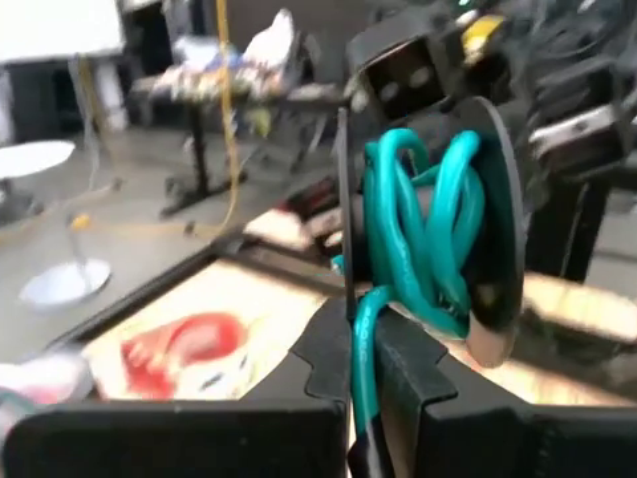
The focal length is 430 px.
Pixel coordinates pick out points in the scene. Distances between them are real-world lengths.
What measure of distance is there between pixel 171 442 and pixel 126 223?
117.03 inches

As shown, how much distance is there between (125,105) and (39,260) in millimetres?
2918

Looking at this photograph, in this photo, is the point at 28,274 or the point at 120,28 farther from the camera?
the point at 120,28

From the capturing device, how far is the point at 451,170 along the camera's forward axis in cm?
10.4

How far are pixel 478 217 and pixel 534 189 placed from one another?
13.6 centimetres

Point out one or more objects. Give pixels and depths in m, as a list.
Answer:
- small coil (421, 227): 0.105 m

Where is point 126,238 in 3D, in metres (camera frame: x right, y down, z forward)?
(-1.161, -0.004, 2.558)

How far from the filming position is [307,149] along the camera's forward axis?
3268 millimetres

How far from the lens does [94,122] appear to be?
4.225 m

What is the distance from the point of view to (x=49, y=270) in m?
2.204

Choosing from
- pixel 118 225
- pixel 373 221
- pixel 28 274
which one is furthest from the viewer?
pixel 118 225

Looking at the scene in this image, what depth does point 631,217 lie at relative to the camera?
258.2 centimetres

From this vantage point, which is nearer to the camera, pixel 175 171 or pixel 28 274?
pixel 28 274

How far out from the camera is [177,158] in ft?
13.226

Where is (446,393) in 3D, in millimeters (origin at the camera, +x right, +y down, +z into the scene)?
(18, 22, 60)

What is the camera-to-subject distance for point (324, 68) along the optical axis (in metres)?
2.551

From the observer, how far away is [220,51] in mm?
2397

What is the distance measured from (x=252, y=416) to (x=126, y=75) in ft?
17.217
